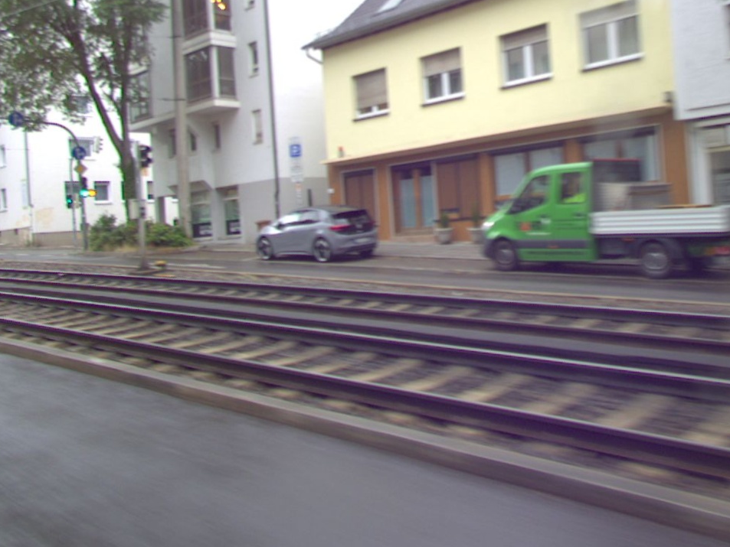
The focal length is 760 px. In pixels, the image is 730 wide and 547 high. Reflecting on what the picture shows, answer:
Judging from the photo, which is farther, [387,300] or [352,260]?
[352,260]

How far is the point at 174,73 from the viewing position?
111 feet

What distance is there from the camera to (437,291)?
13.0 meters

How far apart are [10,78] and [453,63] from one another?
1792cm

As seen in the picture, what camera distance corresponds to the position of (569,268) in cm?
1699

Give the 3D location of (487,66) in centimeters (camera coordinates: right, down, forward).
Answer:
(370, -604, 2238)

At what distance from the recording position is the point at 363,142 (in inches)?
1054

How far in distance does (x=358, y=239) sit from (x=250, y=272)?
3.10 m

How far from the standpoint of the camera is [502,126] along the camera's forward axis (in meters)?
22.2

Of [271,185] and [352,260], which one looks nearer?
[352,260]

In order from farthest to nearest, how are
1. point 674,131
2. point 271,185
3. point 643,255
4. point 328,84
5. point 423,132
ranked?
point 271,185, point 328,84, point 423,132, point 674,131, point 643,255

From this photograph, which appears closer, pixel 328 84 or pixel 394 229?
pixel 394 229

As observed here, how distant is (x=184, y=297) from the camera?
1372cm

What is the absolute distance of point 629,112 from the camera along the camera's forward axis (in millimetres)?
18298

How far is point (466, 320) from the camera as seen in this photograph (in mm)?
9206

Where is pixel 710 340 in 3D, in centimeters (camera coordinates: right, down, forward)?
(375, 72, 799)

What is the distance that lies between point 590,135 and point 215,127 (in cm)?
1893

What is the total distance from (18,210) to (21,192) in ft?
4.35

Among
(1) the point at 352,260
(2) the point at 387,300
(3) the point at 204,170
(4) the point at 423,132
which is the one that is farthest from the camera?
(3) the point at 204,170

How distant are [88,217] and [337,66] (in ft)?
96.4

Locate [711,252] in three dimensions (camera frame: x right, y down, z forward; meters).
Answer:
(6.26, -0.35, 13.21)

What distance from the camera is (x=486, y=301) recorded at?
10.8 metres

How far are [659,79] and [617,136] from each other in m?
1.80
